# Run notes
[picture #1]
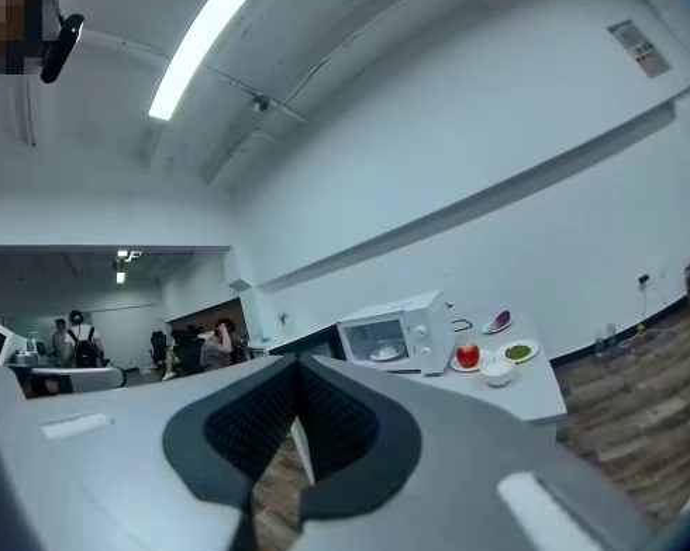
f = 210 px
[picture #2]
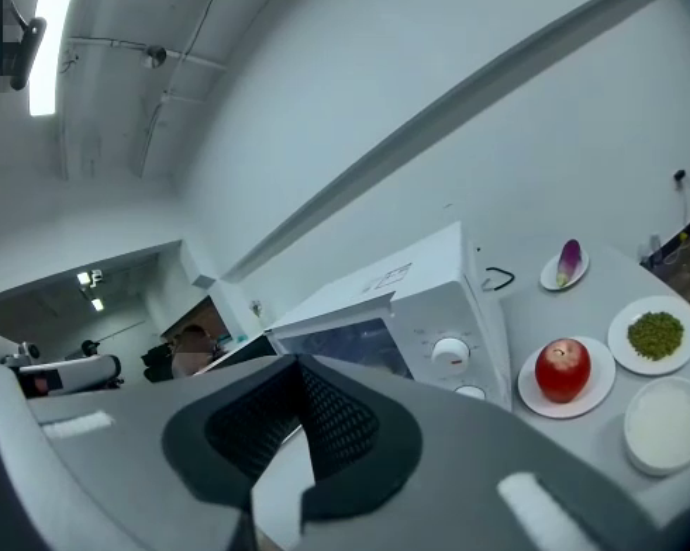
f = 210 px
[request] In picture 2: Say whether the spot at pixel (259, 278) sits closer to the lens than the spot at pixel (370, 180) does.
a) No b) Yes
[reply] a)
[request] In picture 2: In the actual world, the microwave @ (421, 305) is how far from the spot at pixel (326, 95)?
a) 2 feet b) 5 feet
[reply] b)
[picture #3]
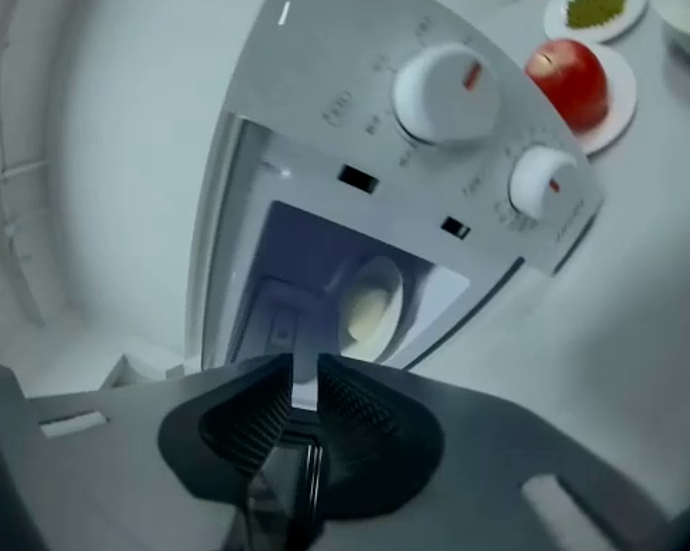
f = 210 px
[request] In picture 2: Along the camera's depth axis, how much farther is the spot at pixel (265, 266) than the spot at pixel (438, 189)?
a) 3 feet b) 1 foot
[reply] a)
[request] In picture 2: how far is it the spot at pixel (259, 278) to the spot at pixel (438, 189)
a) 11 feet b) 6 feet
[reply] b)
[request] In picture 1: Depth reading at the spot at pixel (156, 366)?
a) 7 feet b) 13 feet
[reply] b)
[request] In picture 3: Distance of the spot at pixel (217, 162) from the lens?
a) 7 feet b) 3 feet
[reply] b)
